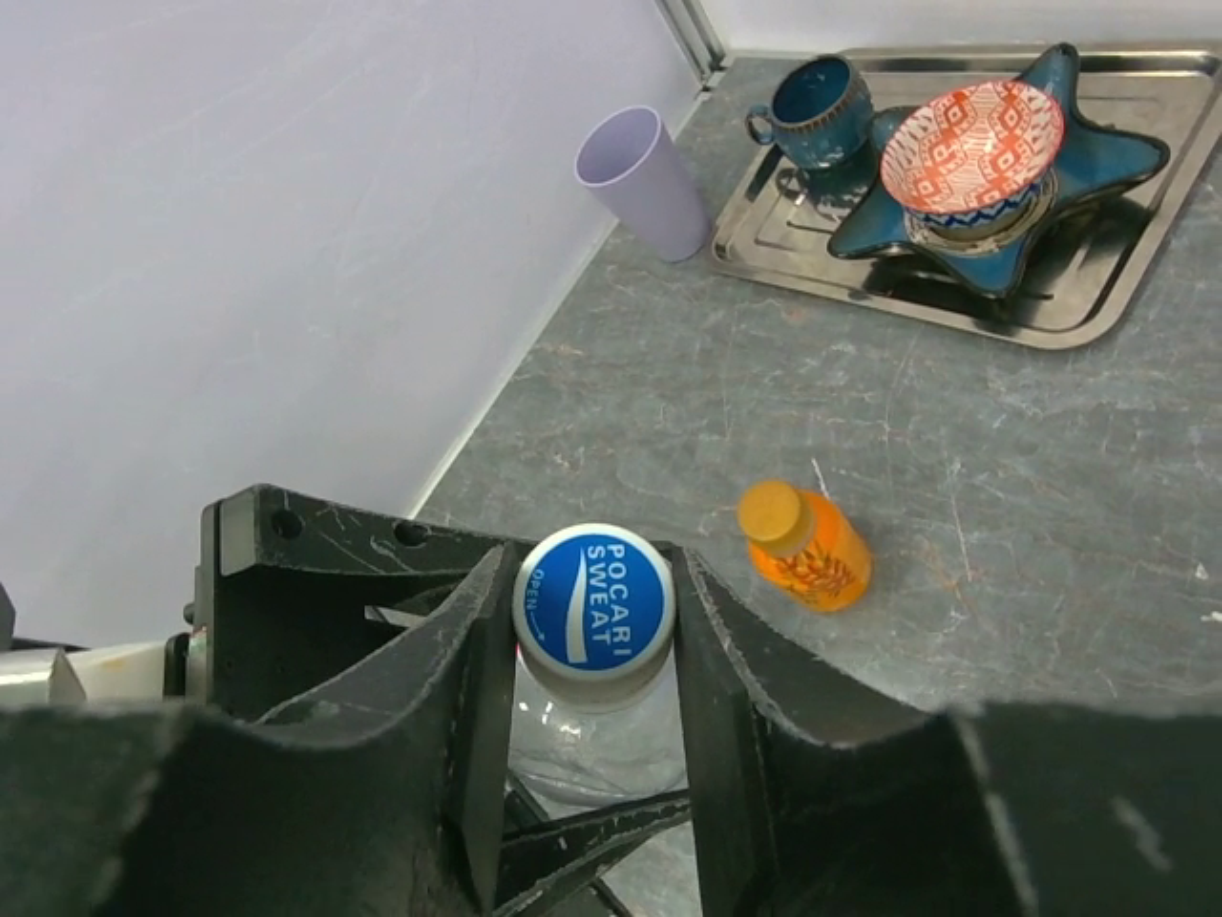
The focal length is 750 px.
Question: Compared with the metal tray near (x=1089, y=268), is the lilac cup on the right or the left in the picture?
Answer: left

Question: In image coordinates, is the small orange bottle near (x=804, y=545) located right or left of the metal tray near (x=1089, y=268)?
Answer: left

Question: Which vertical direction in the frame gets the small orange bottle near (x=804, y=545) over to the lilac cup?
Answer: up

Question: For the blue-capped bottle near (x=596, y=740) to end up at the small orange bottle near (x=804, y=545), does it shift right or left?
Answer: right

Question: Is the width of the lilac cup small enough for fingers that open to 0.03 metres? (Y/N)
Answer: N

Question: For reaching the small orange bottle near (x=804, y=545), does the blue-capped bottle near (x=596, y=740) go up or down in the picture?
Answer: up

